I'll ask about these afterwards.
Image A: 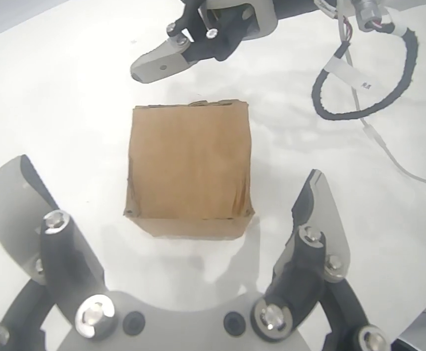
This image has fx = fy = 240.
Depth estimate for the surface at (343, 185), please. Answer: 22.9 centimetres.
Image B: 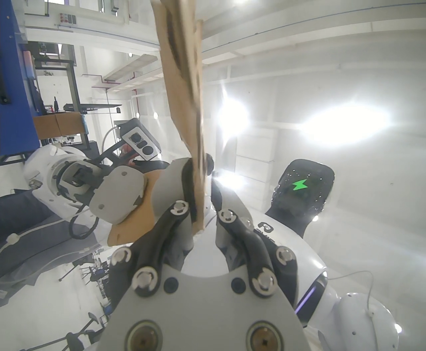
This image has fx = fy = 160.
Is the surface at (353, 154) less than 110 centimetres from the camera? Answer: No.
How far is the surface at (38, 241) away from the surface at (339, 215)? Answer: 381.6 centimetres.
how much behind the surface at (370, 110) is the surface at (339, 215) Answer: 53.5 centimetres.
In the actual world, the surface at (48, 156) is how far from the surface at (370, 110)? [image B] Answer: 357.7 centimetres.
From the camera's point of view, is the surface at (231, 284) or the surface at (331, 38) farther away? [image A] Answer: The surface at (331, 38).
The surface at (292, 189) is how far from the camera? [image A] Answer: 22.7 centimetres.
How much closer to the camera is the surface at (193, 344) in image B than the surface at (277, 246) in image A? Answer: 16.1 centimetres.
